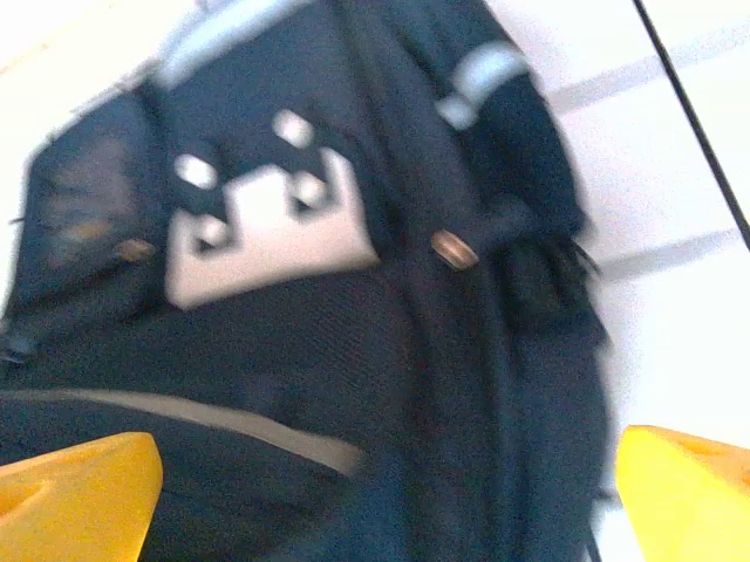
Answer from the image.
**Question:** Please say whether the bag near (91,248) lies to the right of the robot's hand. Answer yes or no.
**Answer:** no

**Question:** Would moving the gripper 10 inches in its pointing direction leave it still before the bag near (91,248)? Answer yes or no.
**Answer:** no

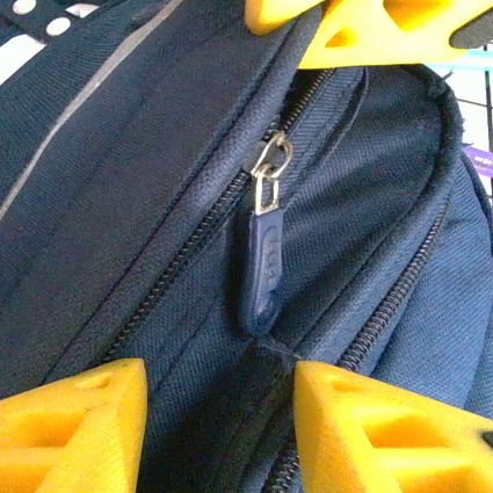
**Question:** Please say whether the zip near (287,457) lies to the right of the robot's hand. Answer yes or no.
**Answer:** yes

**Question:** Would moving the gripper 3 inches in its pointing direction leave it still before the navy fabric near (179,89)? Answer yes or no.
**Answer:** no

